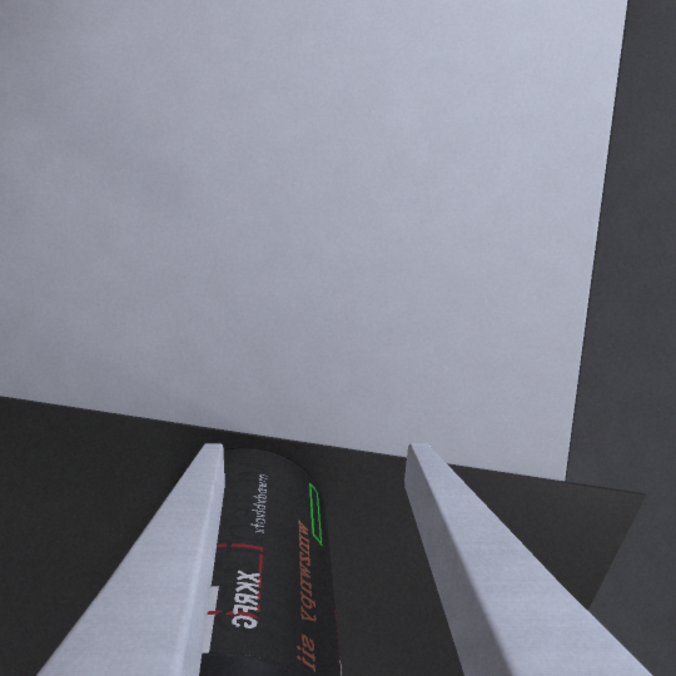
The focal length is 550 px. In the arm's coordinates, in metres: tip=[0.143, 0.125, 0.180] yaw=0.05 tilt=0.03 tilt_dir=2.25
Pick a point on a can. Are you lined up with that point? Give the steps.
Can: pixel (271, 573)
Going straight down, the gripper lands at: (305, 345)
Offset right in the picture ≈ -0.012 m
Offset up in the picture ≈ -0.049 m
Picture right, in the arm's axes = (cos(yaw), sin(yaw)) = (cos(0.05), sin(0.05)) = (0.999, 0.050)
Picture up, in the arm's axes = (-sin(yaw), cos(yaw)) = (-0.050, 0.999)
Move = offset right × picture right + offset up × picture up = -0.012 × (0.999, 0.050) + (-0.049) × (-0.050, 0.999) = (-0.010, -0.050) m
Target = tip + move = (0.143, 0.125) + (-0.010, -0.050) = (0.133, 0.075) m
Distance to move = √((-0.010)² + (-0.050)²) = 0.051 m
Lined up (within 0.02 m)? 0.051 ≥ 0.02, so no
